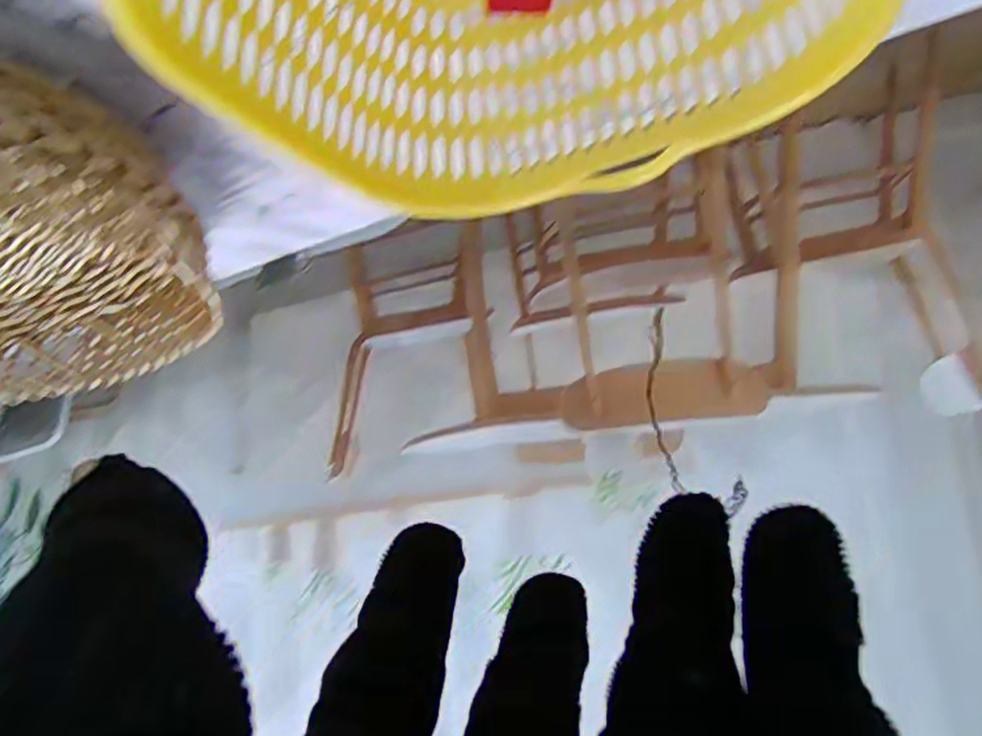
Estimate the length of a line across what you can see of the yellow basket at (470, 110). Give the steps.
Actual size ≈ 18.0 cm
Opposite edges: (165, 83), (833, 83)
Size in the image = 833 - 165 = 668 px
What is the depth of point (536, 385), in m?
0.667
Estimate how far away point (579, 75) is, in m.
0.237
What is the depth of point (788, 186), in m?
0.618
